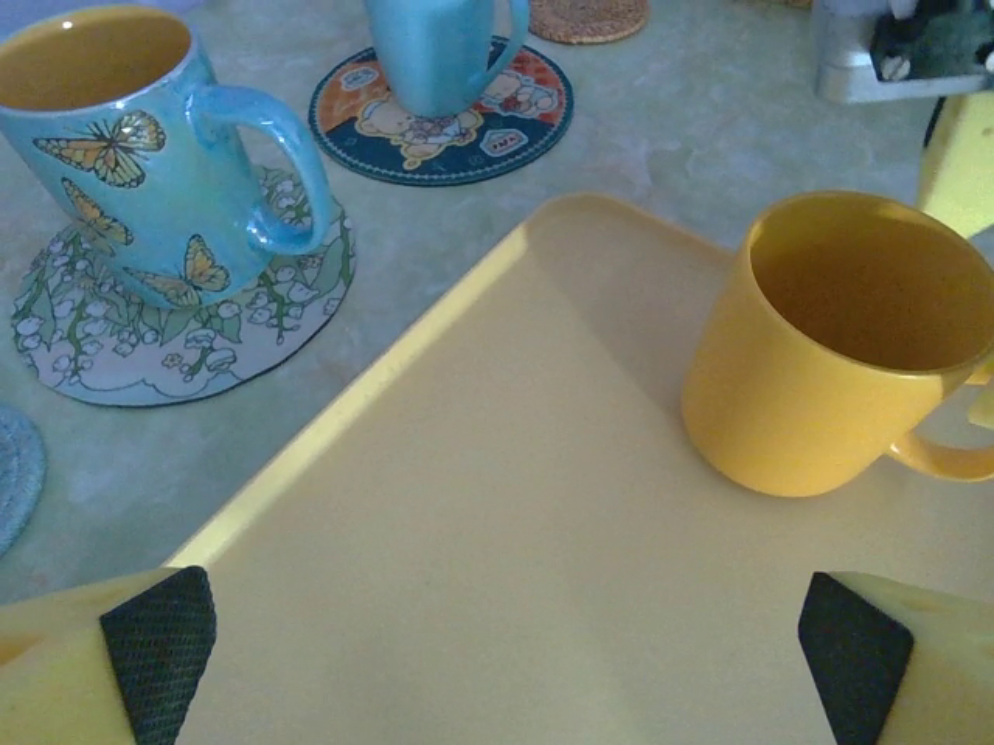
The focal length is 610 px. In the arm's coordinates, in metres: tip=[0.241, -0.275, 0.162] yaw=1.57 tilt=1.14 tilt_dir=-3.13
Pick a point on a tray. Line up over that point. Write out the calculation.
Tray: pixel (491, 551)
Where the gripper would land: (513, 700)
Error right in the image ≈ -0.009 m
Error up in the image ≈ 0.052 m
Image right, in the arm's axes = (cos(yaw), sin(yaw)) = (cos(1.57), sin(1.57)) = (0.001, 1.000)
Image up, in the arm's axes = (-sin(yaw), cos(yaw)) = (-1.000, 0.001)
Move = error right × image right + error up × image up = -0.009 × (0.001, 1.000) + 0.052 × (-1.000, 0.001) = (-0.052, -0.009) m
Target = tip + move = (0.241, -0.275) + (-0.052, -0.009) = (0.189, -0.284) m
Length of the move = √((-0.052)² + (-0.009)²) = 0.053 m
Lined up already (within 0.02 m)? 0.053 ≥ 0.02, so no
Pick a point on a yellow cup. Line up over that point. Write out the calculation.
Yellow cup: pixel (850, 318)
Where the gripper would land: (513, 700)
Error right in the image ≈ 0.133 m
Error up in the image ≈ 0.127 m
Image right, in the arm's axes = (cos(yaw), sin(yaw)) = (cos(1.57), sin(1.57)) = (0.001, 1.000)
Image up, in the arm's axes = (-sin(yaw), cos(yaw)) = (-1.000, 0.001)
Move = error right × image right + error up × image up = 0.133 × (0.001, 1.000) + 0.127 × (-1.000, 0.001) = (-0.127, 0.133) m
Target = tip + move = (0.241, -0.275) + (-0.127, 0.133) = (0.114, -0.142) m
Length of the move = √((-0.127)² + 0.133²) = 0.184 m
Lined up already (within 0.02 m)? 0.184 ≥ 0.02, so no
